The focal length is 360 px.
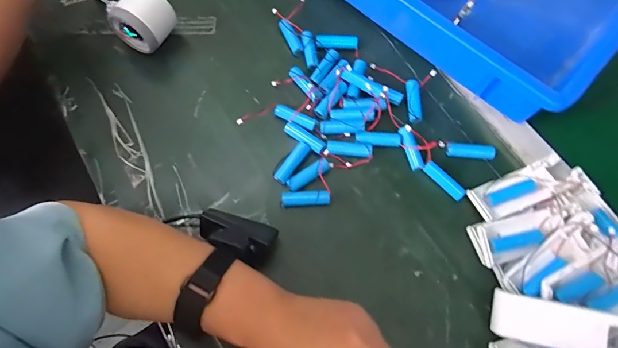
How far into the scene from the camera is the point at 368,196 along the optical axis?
39.4 cm

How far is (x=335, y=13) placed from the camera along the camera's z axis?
1.539ft

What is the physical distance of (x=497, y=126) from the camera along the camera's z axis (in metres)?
0.430

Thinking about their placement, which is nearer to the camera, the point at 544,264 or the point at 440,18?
the point at 544,264

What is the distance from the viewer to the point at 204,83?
1.426 ft

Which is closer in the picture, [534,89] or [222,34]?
[534,89]

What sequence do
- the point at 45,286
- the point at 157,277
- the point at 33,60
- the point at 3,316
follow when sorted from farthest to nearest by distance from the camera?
the point at 33,60 → the point at 157,277 → the point at 45,286 → the point at 3,316

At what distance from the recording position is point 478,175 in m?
0.401

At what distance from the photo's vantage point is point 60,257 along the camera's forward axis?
240 millimetres

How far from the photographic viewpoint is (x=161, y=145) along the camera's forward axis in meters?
0.405

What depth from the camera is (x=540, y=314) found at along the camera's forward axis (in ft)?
1.030

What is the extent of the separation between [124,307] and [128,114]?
0.716 feet

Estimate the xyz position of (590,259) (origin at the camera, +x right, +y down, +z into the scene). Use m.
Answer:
(0.254, 0.077, 0.327)

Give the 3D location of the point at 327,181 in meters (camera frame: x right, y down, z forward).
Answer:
(0.020, 0.008, 0.397)

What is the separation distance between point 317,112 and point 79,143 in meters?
0.265

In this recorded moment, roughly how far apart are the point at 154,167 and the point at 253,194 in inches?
4.47

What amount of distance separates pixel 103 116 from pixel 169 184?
0.116 meters

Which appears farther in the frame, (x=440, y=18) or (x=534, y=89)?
(x=440, y=18)

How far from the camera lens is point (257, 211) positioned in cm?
37.9

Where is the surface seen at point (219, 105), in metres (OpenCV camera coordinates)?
(-0.105, -0.080, 0.425)

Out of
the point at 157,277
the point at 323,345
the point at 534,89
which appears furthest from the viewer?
the point at 534,89

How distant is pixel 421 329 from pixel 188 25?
0.439 meters

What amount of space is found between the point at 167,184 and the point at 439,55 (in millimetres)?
369
